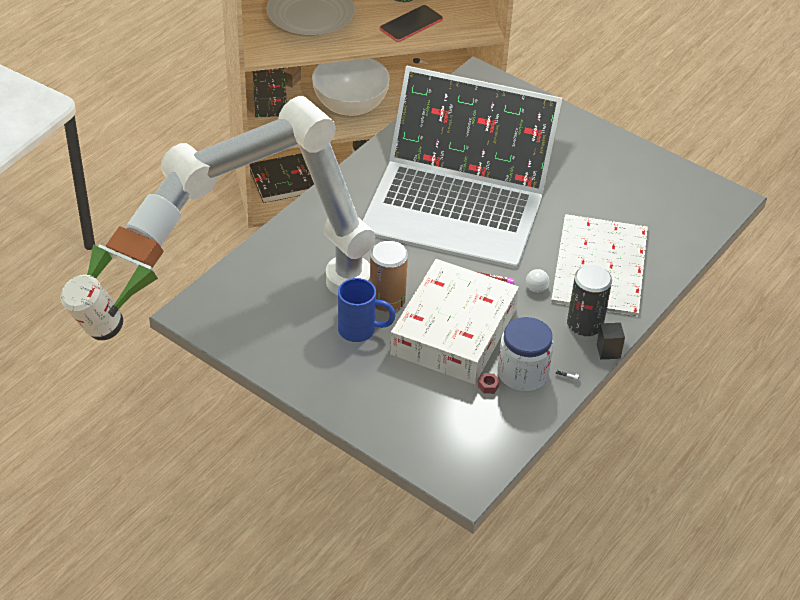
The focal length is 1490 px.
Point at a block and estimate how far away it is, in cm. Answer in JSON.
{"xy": [610, 341], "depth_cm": 258.8}
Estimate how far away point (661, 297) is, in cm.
273.2
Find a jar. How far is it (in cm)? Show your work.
Position in the image: (525, 354)
Opposite edges: (520, 389), (531, 318)
Span in pixels = sqrt((531 - 520)^2 + (389 - 318)^2) = 72 px
Real span: about 12.3 cm
Distance from the camera = focal length * real span / span in pixels = 1490 * 12.3 / 72 = 254.5 cm
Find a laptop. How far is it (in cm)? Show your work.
Position in the image: (465, 167)
Opposite edges: (442, 251), (481, 81)
Span in pixels = sqrt((481 - 442)^2 + (251 - 81)^2) = 174 px
Real span: about 35.0 cm
Distance from the camera = focal length * real span / span in pixels = 1490 * 35.0 / 174 = 299.7 cm
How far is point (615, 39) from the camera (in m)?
4.489
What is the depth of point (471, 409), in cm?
253.3
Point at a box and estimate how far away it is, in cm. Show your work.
Position in the image: (454, 321)
Opposite edges: (408, 304), (500, 337)
Span in pixels = sqrt((500 - 408)^2 + (337 - 304)^2) = 98 px
Real span: about 17.2 cm
Distance from the camera = focal length * real span / span in pixels = 1490 * 17.2 / 98 = 261.5 cm
